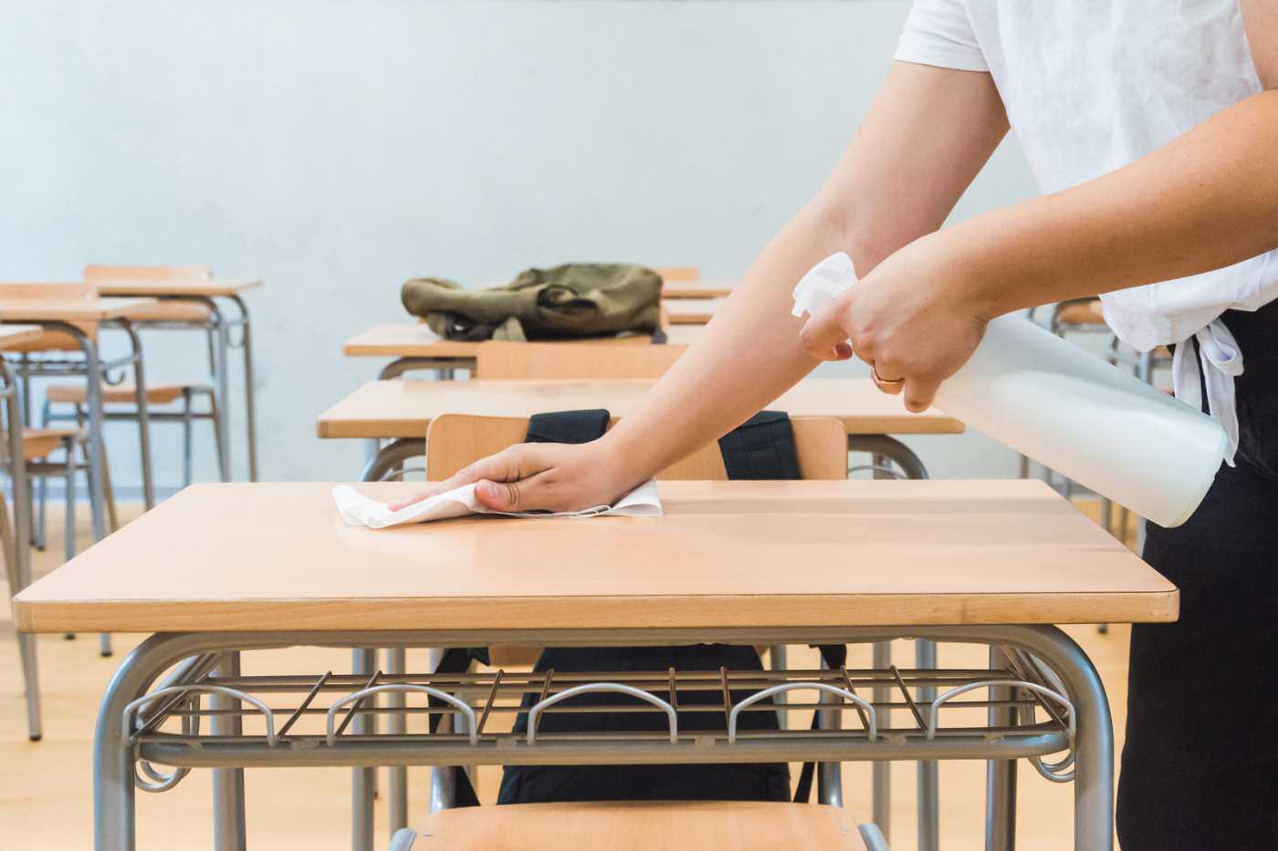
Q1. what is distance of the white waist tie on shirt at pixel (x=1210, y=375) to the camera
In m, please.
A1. 1.181 meters

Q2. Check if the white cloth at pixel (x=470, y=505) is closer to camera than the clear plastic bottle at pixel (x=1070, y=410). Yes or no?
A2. No

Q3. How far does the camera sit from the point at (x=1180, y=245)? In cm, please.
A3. 105.8 centimeters

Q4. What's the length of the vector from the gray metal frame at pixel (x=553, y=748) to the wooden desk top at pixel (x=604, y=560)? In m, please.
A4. 0.122 meters

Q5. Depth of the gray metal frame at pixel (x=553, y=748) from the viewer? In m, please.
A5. 1.154 meters

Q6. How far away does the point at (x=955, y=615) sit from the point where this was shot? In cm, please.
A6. 112.0 centimeters

